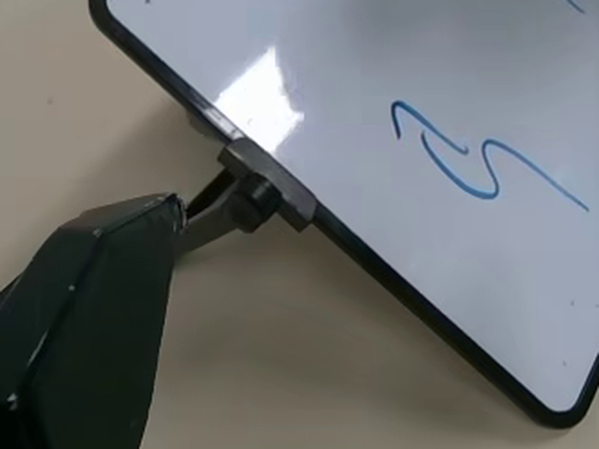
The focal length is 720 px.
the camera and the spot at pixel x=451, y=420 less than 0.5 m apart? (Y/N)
Y.

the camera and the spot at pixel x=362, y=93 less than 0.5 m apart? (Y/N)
Y.

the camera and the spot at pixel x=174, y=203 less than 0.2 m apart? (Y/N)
Y.

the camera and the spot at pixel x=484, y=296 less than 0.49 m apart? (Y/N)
Y.

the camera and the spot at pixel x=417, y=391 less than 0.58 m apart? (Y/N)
Y.

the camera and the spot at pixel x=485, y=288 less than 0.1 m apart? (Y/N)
N.

